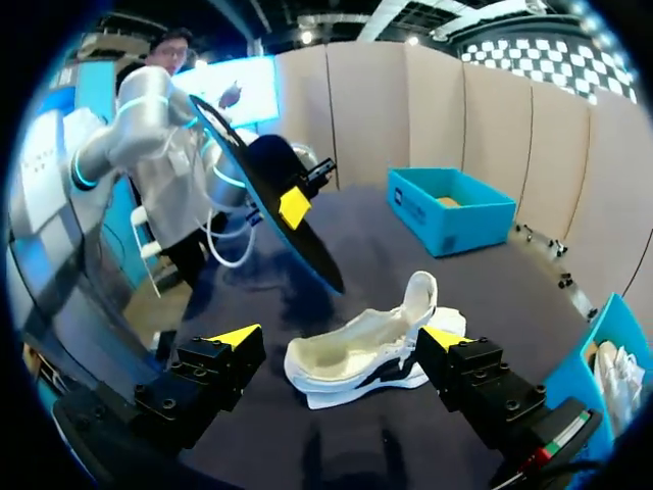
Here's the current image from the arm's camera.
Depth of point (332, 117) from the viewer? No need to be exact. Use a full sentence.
Point (332, 117) has a depth from the camera of 1.62 meters.
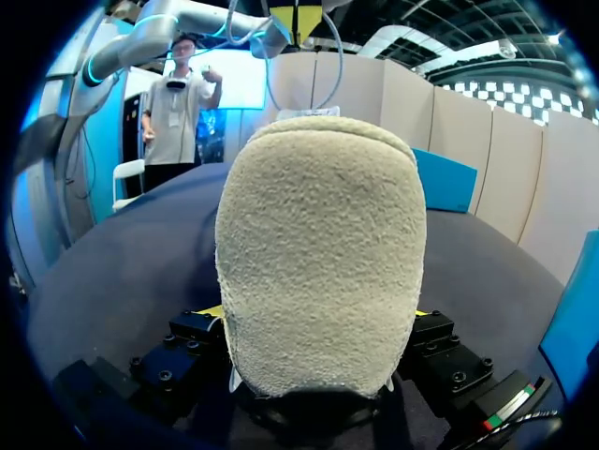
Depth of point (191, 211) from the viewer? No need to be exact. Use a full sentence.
Point (191, 211) has a depth from the camera of 0.30 meters.
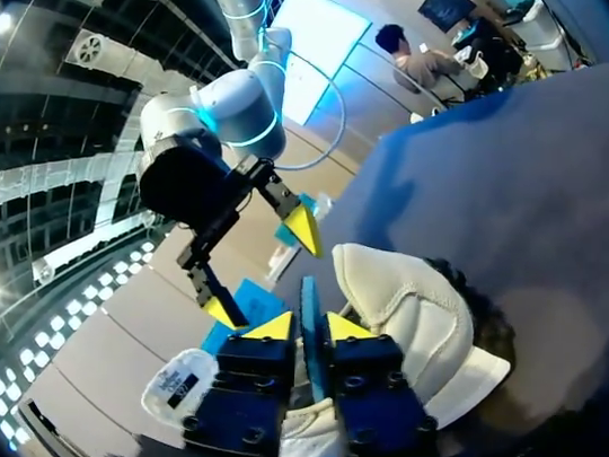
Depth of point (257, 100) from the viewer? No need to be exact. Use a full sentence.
Point (257, 100) has a depth from the camera of 0.31 meters.
